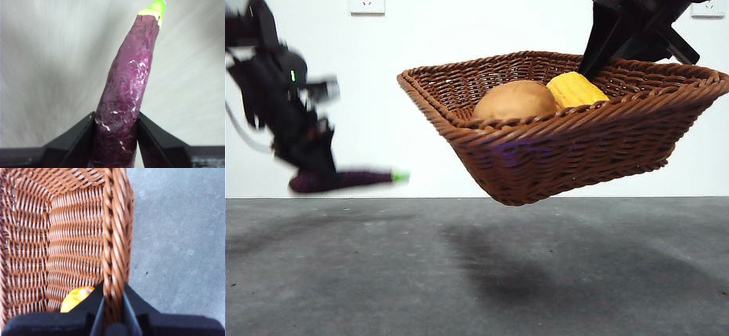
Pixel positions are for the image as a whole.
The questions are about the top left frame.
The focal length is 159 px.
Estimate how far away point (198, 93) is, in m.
0.217
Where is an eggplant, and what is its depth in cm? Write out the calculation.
Position in the image: (128, 91)
Edge pixels: (107, 80), (145, 87)
Size in the image = √((145 - 107)² + (87 - 80)²) = 39 px
True size ≈ 2.7 cm
Distance = focal length · true size / size in the image = 159 · 2.7 / 39 = 11.0 cm
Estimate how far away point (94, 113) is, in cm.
12.8
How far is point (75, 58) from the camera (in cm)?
19.8
